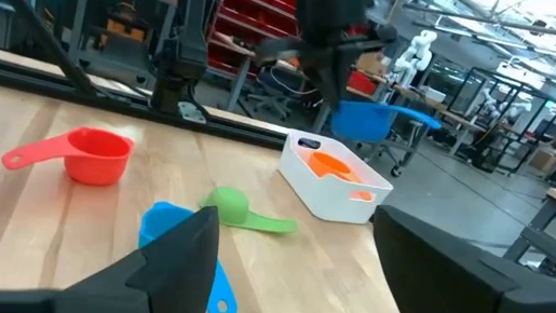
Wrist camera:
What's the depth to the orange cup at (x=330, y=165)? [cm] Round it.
66

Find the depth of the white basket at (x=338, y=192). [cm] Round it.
55

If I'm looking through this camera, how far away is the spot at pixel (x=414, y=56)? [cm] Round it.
341

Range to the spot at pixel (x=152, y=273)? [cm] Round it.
6

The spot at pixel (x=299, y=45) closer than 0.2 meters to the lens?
nope

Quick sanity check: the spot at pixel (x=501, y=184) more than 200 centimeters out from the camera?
yep

